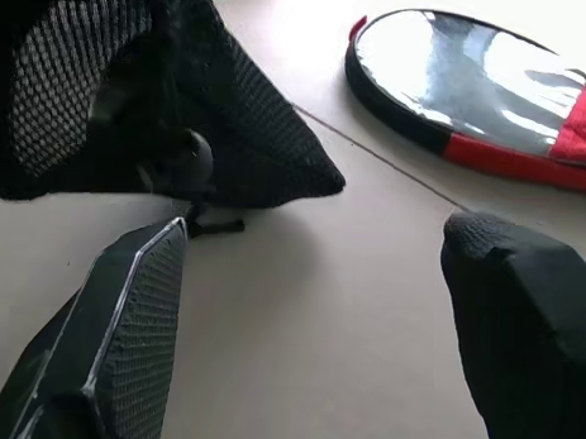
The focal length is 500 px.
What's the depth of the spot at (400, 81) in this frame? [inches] I'd estimate 12.6 in.
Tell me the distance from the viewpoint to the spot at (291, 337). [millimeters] It's 197 mm away.
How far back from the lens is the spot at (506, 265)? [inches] 2.8 in or so.
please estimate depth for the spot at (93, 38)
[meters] I'd say 0.128 m.
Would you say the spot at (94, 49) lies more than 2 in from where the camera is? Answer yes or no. Yes.
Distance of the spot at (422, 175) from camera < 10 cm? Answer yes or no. No.
